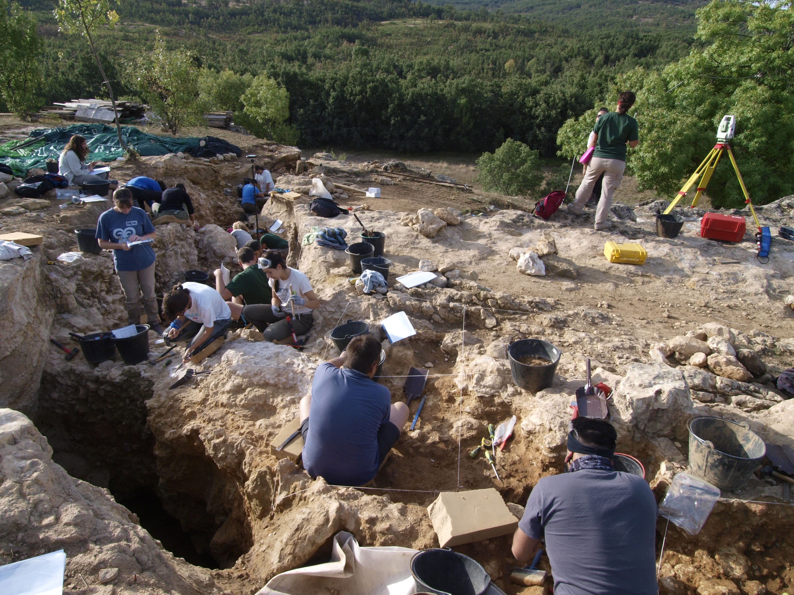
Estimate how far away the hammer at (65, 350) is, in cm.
521.9
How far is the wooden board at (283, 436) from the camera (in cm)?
362.1
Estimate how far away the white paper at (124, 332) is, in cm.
512.1
